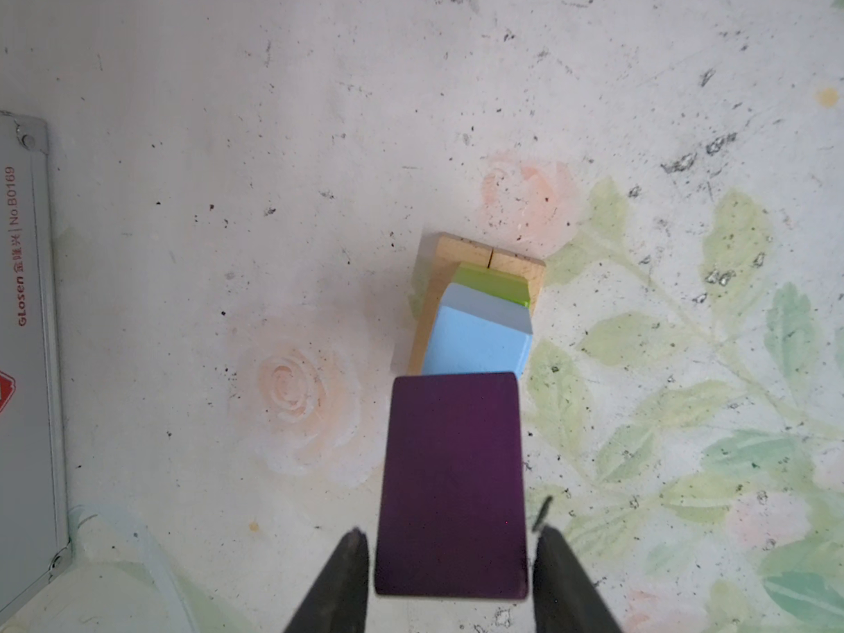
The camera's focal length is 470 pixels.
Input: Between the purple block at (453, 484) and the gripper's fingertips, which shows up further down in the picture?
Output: The gripper's fingertips.
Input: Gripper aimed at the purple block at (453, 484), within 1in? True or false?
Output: True.
